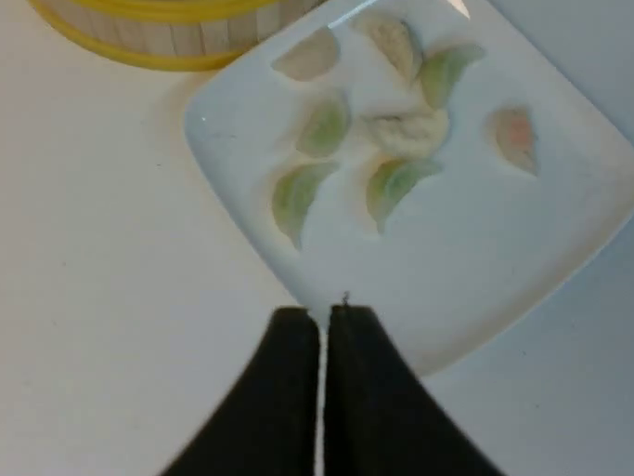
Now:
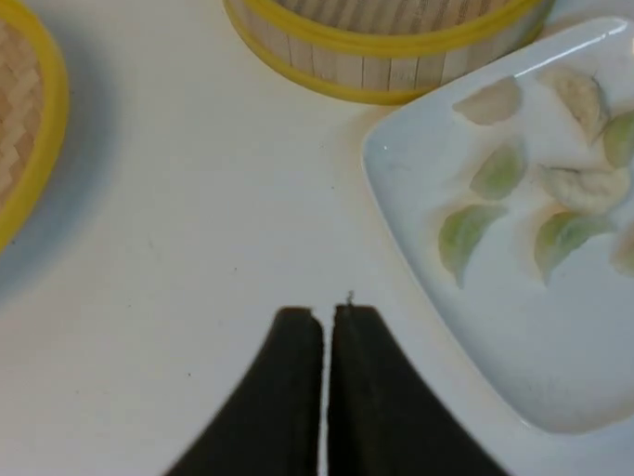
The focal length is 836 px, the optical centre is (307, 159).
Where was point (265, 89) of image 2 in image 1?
[72, 68]
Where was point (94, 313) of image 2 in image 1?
out of view
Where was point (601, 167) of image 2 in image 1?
[422, 111]
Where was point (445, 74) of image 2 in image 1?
[259, 32]
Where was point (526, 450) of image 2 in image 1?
hidden
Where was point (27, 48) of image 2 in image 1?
out of view
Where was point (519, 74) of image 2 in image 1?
[333, 24]
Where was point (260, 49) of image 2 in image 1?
[60, 26]
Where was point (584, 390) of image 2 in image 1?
[427, 332]
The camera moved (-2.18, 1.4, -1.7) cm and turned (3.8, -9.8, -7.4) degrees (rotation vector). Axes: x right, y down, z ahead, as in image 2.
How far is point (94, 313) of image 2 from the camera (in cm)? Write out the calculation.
Same point in image 1: out of view, so can't triangulate
Depth by eye ≈ 51.9 cm
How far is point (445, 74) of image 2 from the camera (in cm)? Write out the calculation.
Same point in image 1: (259, 32)
Lens distortion: small
Without the rotation = (259, 32) rotated by (-3.8, 9.8, 7.4) degrees = (415, 92)
Parallax in x = 415 - 445 = -30 px
Pixels from centre = 415 - 307 = 108 px
Depth = (focal length * move right - pixels from centre * move ahead) / parallax = (836 * (-2.18) - 108 * (-1.7)) / (-30) = (-1822.48 - (-183.6)) / (-30) = -1638.88 / (-30) = 54.6 cm
